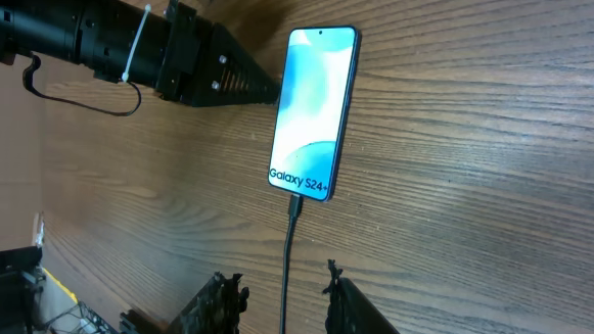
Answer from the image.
How far from the camera would you say point <586, 56> is, in m? Answer: 0.209
How far from the camera would you say point <416, 143> is, in m? Answer: 0.268
How far from the camera would you say point <476, 9> is, in m? Answer: 0.242
How far from the camera would you say point <468, 278> is, in m? Answer: 0.248
How far from the camera would you say point <552, 44> is, in m? Answer: 0.218
How far from the camera would you say point <382, 58> is, in m? Answer: 0.282
Where along the depth axis is point <38, 127>, counting from the camera, in m? Answer: 0.737
Distance from point <382, 58> to point <416, 143>, in m? Answer: 0.078
